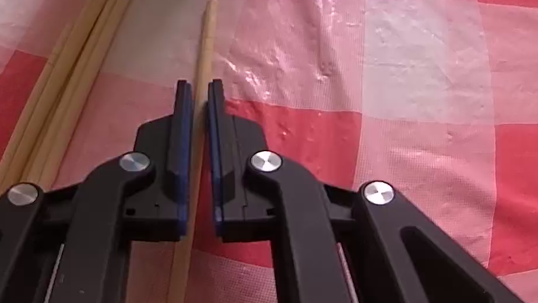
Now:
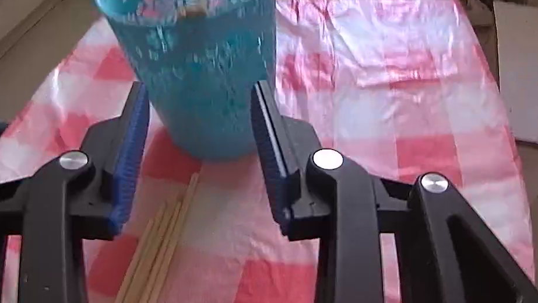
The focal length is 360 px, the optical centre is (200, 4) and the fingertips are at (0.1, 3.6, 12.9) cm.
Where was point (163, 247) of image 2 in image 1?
[80, 63]
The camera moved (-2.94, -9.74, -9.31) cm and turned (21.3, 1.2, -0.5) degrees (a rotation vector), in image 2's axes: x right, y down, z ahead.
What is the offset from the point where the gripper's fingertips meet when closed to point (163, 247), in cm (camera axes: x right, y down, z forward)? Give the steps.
Same point in image 1: (80, 63)
Lens distortion: noticeable, but triangulation still works here
Without the rotation = (80, 63) rotated by (-21.3, -1.2, 0.5) degrees = (52, 217)
Shift in x = 52 - 163 = -111 px
Pixels from centre = 52 - 200 = -148 px
Depth = (focal length * move right - pixels from centre * move ahead) / shift = (360 * (-2.94) - (-148) * (-9.31)) / (-111) = (-1058.4 - 1377.88) / (-111) = -2436.28 / (-111) = 21.9 cm
Right of the camera: about -2.8 cm
Down from the camera: about 17.7 cm
From the fingertips = (right, down, depth) - fingertips = (-2.8, 17.7, 21.9) - (0.1, 3.6, 12.9) = (-2.9, 14.1, 9.0) cm
Is that point where the fingertips would close? no
